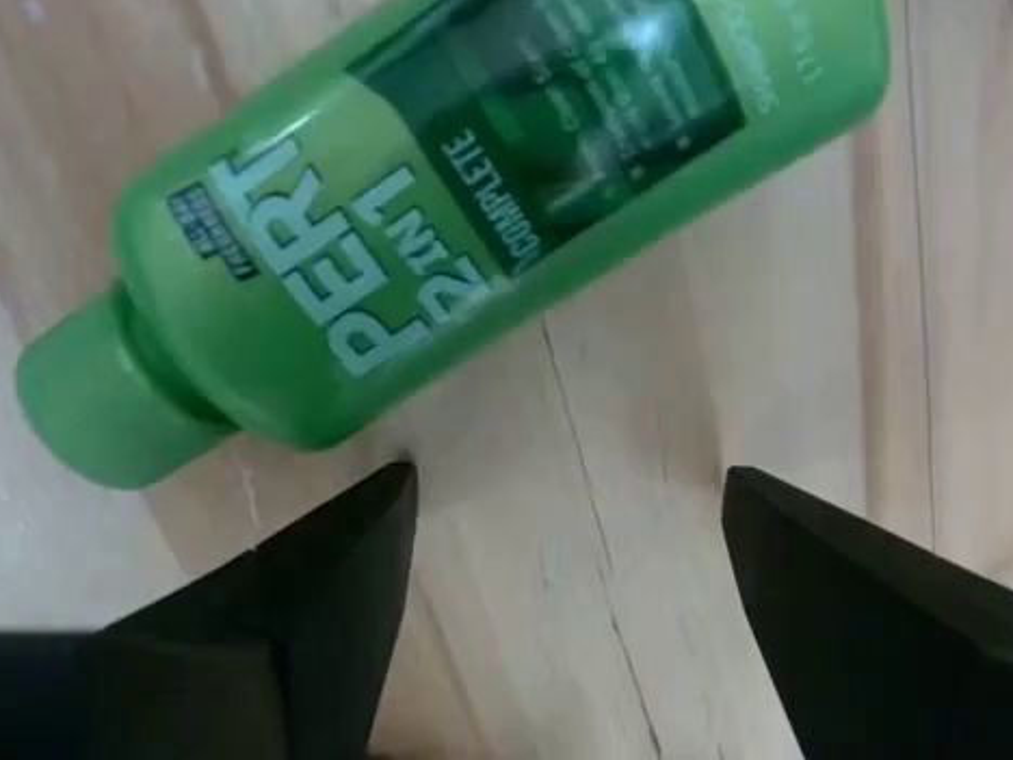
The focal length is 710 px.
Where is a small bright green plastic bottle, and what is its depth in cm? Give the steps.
Pixel: (462, 206)
Edges: (348, 27), (527, 318)
Size in pixels = sqrt((527 - 348)^2 + (318 - 27)^2) = 342 px
Physical size ≈ 3.5 cm
Depth = focal length * physical size / size in pixels = 710 * 3.5 / 342 = 7.3 cm
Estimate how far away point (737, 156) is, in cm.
7.4
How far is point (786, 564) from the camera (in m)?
0.085
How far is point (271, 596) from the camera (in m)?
0.064
